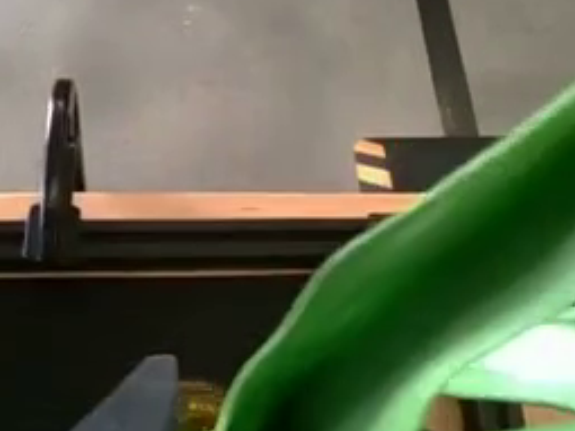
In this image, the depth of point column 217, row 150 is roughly 143.2 cm.
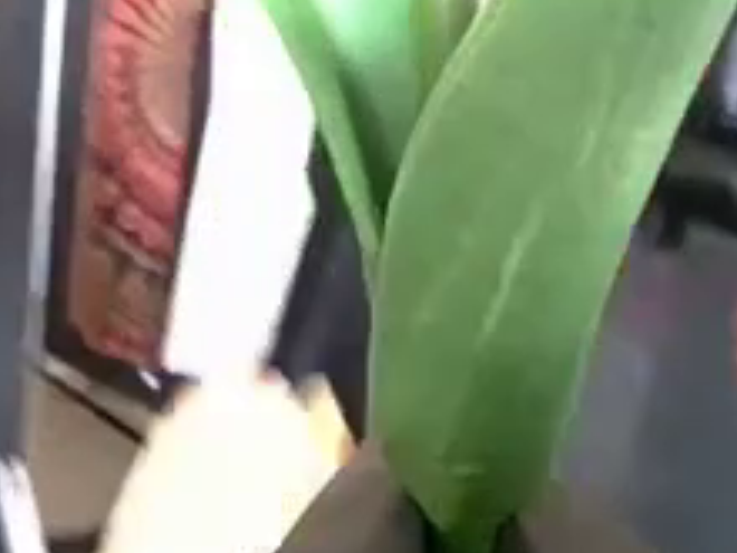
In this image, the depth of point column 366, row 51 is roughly 8.5 cm.
